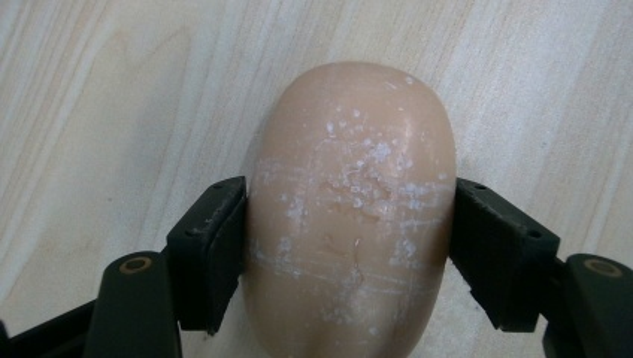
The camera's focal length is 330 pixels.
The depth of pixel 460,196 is 3 in.
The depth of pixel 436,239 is 3 in.
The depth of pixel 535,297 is 3 in.
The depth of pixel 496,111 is 4 in.
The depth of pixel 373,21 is 4 in.
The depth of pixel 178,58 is 4 in.
